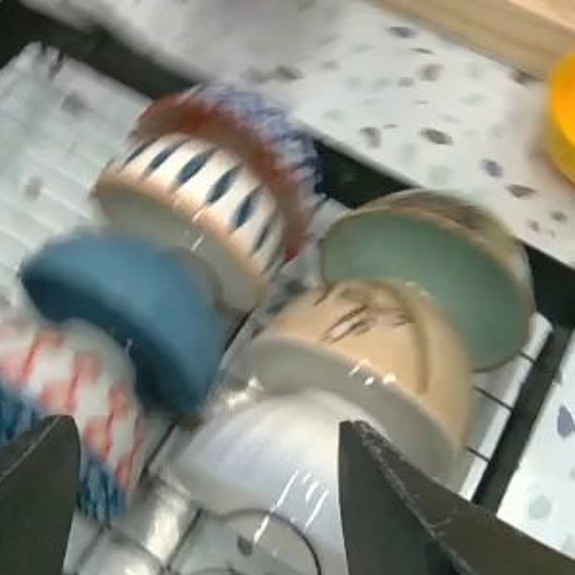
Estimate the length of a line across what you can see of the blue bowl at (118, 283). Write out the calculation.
True size ~ 9.8 cm
Edge pixels: (56, 241), (216, 376)
Size in pixels = sqrt((216 - 56)**2 + (376 - 241)**2) = 209 px
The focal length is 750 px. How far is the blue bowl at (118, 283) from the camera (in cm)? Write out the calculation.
Distance from the camera = focal length * true size / size in pixels = 750 * 9.8 / 209 = 35.2 cm
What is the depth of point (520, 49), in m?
0.557
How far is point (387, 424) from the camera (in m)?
0.327
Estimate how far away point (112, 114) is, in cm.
52.6
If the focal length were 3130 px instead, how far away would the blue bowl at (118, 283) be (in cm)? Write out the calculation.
Distance from the camera = focal length * true size / size in pixels = 3130 * 9.8 / 209 = 146.8 cm
